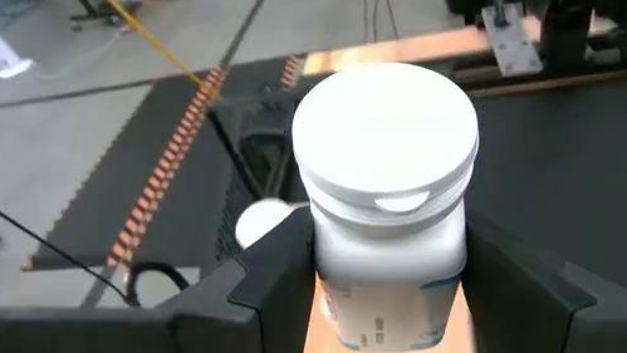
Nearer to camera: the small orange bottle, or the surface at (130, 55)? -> Not in this picture
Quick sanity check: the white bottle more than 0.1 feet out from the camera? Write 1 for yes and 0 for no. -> 1
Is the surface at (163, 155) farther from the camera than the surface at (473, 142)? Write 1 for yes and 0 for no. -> 1
